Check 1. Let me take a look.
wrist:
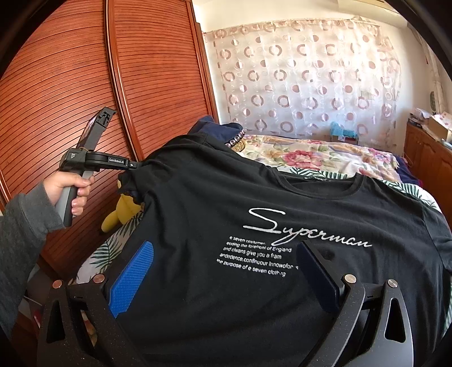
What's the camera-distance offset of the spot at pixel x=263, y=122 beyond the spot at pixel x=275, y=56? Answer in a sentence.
Along the optical axis, the spot at pixel x=263, y=122 lies beyond the spot at pixel x=275, y=56 by 0.53 m.
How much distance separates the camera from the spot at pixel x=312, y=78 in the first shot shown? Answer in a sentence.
The camera sees the spot at pixel x=312, y=78 in the first shot shown at a depth of 1.33 m.
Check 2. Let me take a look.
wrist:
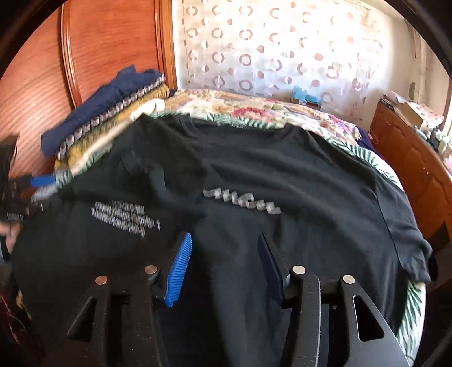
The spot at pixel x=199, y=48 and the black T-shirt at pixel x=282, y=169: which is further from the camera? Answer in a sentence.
Comparing how far the spot at pixel x=199, y=48 and the black T-shirt at pixel x=282, y=169 are from the camera, the farther is the spot at pixel x=199, y=48.
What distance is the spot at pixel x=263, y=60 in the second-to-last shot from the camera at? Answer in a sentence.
Measured from the camera, the spot at pixel x=263, y=60 in the second-to-last shot is 1.46 m away.
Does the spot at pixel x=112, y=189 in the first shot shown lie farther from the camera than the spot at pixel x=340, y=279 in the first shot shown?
yes
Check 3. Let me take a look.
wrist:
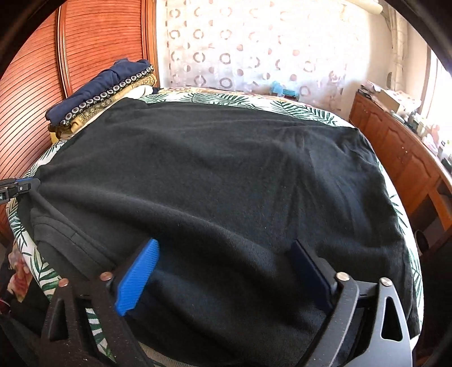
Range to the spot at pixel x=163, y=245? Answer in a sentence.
From where the picture was taken, the spot at pixel x=163, y=245 is about 0.11 m away.
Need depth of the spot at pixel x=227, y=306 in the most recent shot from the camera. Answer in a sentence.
The distance between the lens and the spot at pixel x=227, y=306 in the most recent shot is 0.09 m.
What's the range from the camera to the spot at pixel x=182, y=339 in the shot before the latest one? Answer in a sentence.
The camera sees the spot at pixel x=182, y=339 in the shot before the latest one at a depth of 0.08 m.
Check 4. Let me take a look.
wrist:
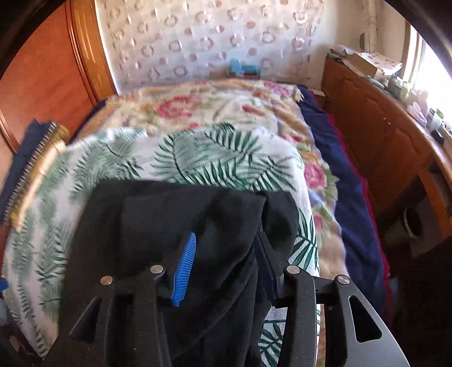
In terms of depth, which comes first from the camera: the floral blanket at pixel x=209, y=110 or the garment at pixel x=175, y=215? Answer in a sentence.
Of the floral blanket at pixel x=209, y=110 and the garment at pixel x=175, y=215, the lower depth value goes to the garment.
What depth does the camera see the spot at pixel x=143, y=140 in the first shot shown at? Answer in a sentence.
From where the picture was taken, the spot at pixel x=143, y=140 in the first shot shown is about 0.85 m away.
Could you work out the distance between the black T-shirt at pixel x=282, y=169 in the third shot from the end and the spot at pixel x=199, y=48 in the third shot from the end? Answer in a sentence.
A straight line from the black T-shirt at pixel x=282, y=169 in the third shot from the end to the spot at pixel x=199, y=48 in the third shot from the end would be 2.01 m long.
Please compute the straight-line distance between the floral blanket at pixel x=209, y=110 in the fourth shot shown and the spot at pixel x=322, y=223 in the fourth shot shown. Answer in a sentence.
The actual distance between the floral blanket at pixel x=209, y=110 in the fourth shot shown and the spot at pixel x=322, y=223 in the fourth shot shown is close to 0.67 m.
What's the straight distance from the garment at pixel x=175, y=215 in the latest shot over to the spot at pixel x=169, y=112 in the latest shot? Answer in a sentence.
The segment joining the garment at pixel x=175, y=215 in the latest shot and the spot at pixel x=169, y=112 in the latest shot has a length of 0.79 m.
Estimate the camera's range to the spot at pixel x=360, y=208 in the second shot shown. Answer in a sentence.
The spot at pixel x=360, y=208 in the second shot shown appears at a camera distance of 0.16 m.
